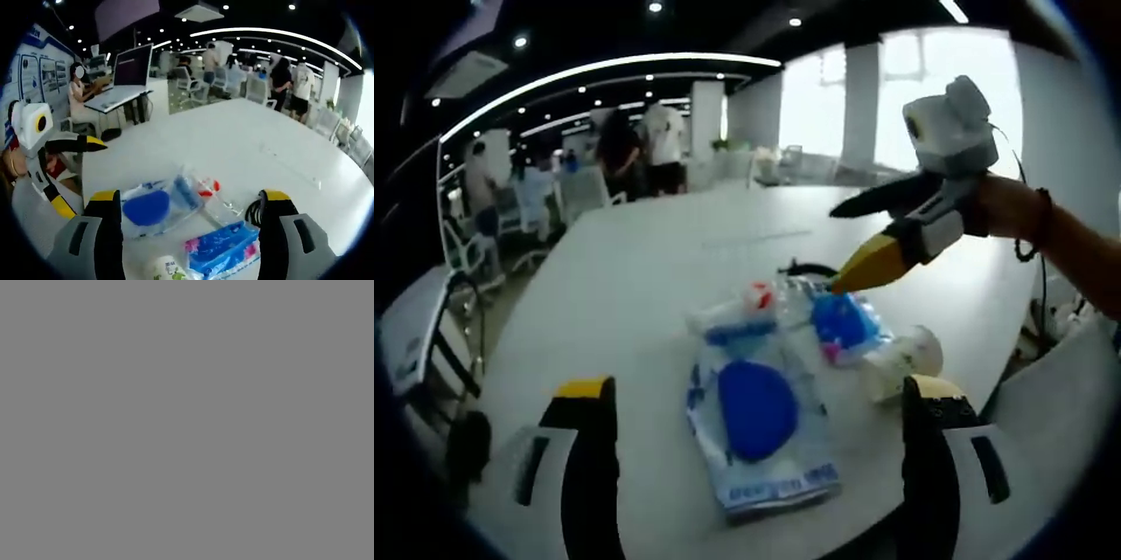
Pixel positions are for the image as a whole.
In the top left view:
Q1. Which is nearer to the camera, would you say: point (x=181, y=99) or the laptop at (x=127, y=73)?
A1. the laptop at (x=127, y=73)

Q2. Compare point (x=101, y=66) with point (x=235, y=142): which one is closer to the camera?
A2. point (x=235, y=142)

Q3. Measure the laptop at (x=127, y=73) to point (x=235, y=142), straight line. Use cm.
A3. 64.8 centimeters

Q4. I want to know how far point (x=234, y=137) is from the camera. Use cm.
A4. 45.9 centimeters

